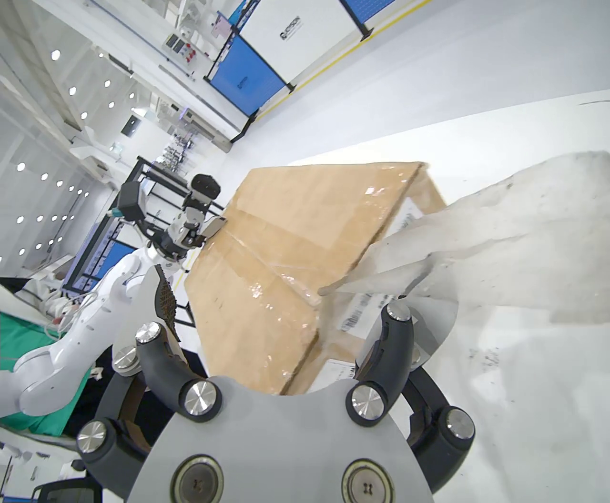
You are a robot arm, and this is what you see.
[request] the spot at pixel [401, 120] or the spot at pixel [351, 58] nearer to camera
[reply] spot at pixel [401, 120]
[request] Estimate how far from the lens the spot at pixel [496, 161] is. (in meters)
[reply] 0.3
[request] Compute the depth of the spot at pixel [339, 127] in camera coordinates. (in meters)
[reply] 2.0
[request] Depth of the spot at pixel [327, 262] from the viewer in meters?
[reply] 0.2
